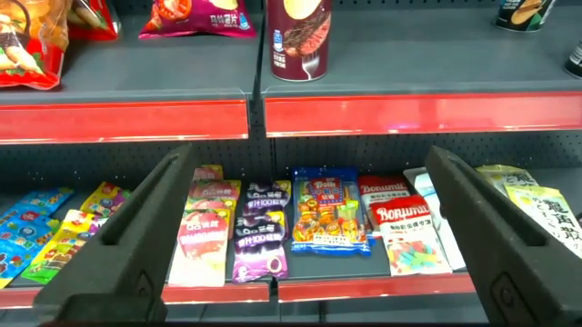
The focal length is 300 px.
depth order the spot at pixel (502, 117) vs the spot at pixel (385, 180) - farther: spot at pixel (385, 180)
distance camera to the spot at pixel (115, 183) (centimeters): 77.0
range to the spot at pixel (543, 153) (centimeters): 79.5
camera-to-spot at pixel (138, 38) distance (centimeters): 42.5
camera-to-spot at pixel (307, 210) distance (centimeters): 65.6
